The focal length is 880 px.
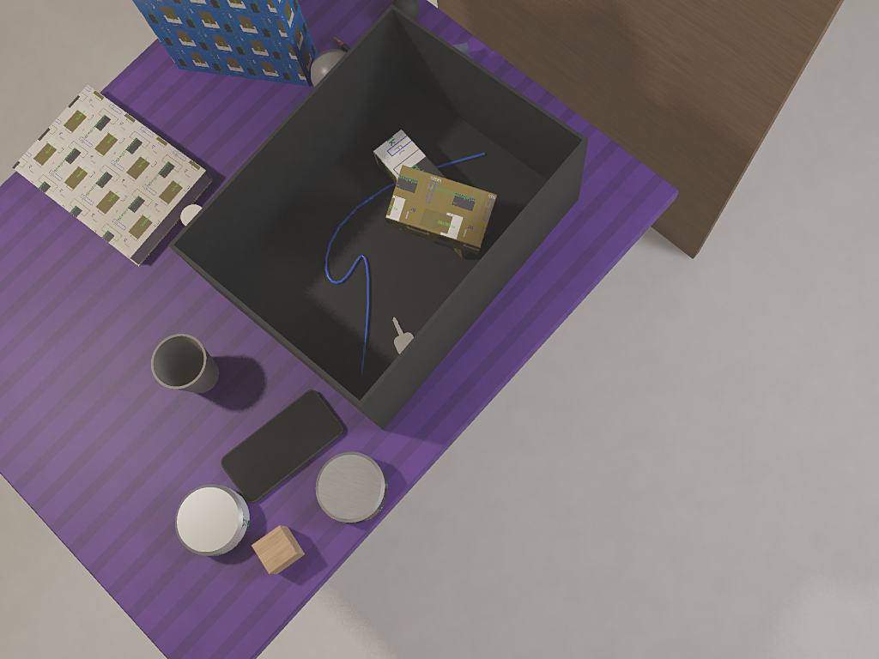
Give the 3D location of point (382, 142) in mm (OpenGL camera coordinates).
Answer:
(-79, 259, -1212)

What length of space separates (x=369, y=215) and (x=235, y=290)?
205mm

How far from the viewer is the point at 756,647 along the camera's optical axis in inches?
67.84

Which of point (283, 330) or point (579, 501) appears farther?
point (579, 501)

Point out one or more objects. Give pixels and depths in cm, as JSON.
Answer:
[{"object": "key", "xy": [402, 338], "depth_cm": 113.3}, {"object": "can", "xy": [351, 487], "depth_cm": 105.9}]

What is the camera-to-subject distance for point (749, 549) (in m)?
1.772

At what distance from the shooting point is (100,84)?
218.9 centimetres

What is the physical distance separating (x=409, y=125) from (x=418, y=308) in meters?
0.265

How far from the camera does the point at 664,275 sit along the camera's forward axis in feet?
6.353

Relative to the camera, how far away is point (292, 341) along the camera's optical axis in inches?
45.19

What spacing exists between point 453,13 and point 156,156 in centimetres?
88.5

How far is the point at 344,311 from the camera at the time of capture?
115.3cm

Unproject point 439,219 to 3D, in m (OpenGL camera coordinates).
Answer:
(0.001, 0.131, -1.040)

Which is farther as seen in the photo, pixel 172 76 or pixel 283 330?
pixel 172 76

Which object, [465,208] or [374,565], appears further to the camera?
[374,565]

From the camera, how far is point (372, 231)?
117.9 cm

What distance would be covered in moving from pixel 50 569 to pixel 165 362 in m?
1.036

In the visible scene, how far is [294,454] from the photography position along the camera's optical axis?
3.619 ft
